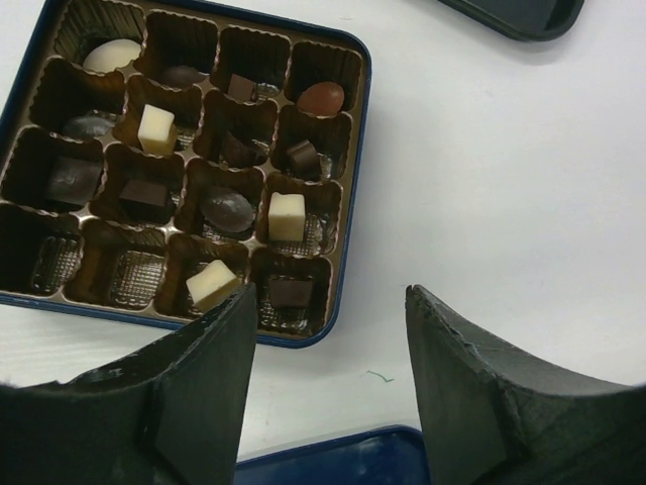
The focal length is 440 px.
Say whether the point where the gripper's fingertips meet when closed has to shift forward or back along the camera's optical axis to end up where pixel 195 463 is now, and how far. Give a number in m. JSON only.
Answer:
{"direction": "back", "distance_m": 0.066}

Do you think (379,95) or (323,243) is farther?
(379,95)

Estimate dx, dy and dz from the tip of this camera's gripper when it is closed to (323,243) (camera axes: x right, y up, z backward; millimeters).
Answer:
(-2, 17, -126)

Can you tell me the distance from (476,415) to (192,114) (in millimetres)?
244

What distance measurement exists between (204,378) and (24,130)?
0.208 m

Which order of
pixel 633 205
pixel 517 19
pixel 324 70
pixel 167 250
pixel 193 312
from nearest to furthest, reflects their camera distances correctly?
pixel 167 250
pixel 193 312
pixel 324 70
pixel 633 205
pixel 517 19

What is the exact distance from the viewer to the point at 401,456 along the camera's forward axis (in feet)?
0.826

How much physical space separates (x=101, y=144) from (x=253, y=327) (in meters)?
0.157

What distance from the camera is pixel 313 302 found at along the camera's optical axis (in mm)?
252

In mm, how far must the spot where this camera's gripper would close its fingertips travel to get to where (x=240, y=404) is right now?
47

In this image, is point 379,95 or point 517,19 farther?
point 517,19

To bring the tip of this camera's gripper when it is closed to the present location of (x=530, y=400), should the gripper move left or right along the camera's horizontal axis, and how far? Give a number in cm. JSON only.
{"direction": "right", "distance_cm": 2.4}

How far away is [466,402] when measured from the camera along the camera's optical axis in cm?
8.1

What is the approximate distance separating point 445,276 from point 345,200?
96 mm

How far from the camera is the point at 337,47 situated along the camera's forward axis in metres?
0.261

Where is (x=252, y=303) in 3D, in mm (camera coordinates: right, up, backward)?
(-22, -19, -136)

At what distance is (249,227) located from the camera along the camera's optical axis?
26.3cm

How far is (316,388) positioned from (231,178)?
0.134 meters

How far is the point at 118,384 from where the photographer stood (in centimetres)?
6.8

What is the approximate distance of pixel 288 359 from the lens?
263 millimetres

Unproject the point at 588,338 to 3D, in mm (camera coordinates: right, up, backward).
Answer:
(179, -65, -286)

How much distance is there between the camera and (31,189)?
0.239 meters

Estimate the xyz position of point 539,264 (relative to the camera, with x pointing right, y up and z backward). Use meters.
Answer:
(0.149, -0.015, -0.296)

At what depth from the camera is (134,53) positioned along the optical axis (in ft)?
0.916

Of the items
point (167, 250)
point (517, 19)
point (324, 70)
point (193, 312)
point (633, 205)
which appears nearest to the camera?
point (167, 250)

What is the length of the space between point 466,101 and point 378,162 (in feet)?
0.286

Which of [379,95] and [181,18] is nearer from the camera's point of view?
[181,18]
